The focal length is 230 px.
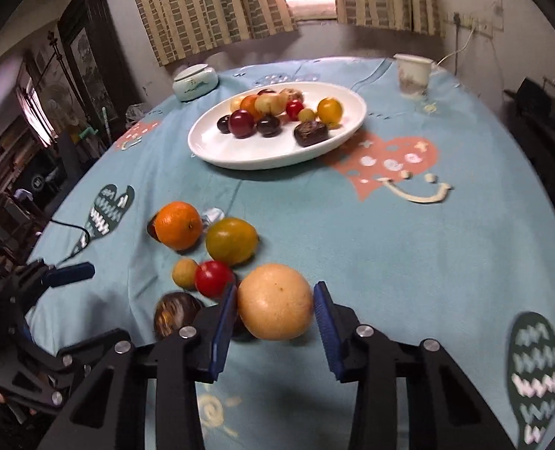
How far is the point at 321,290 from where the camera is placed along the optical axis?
110mm

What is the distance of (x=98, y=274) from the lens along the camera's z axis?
0.715ft

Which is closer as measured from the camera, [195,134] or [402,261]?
[402,261]

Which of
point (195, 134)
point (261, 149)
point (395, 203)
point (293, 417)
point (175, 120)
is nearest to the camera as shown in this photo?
point (293, 417)

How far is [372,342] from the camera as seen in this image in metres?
0.068

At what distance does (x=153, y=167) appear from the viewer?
33.7 centimetres

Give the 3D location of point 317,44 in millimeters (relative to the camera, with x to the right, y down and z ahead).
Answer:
(195, -881, 852)

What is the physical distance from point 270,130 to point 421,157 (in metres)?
0.196

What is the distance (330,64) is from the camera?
1.603 ft

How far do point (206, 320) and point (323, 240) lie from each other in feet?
0.409

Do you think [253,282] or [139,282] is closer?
[253,282]

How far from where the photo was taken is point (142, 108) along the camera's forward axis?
3.387 ft

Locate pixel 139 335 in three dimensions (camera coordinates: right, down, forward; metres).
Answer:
(-0.124, 0.099, 0.161)

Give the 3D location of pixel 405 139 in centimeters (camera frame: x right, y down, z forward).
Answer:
(16.6, -11.3, 25.1)

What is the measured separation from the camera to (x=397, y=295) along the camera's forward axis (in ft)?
0.470

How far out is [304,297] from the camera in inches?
4.52

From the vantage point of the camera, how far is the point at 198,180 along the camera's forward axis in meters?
0.281

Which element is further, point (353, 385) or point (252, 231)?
point (252, 231)

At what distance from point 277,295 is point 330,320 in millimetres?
34

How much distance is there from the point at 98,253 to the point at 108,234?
3.1 cm

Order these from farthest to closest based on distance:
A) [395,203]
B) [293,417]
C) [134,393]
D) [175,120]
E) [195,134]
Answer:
1. [175,120]
2. [195,134]
3. [395,203]
4. [293,417]
5. [134,393]

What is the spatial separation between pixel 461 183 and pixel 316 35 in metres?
1.070

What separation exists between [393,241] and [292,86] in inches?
13.44
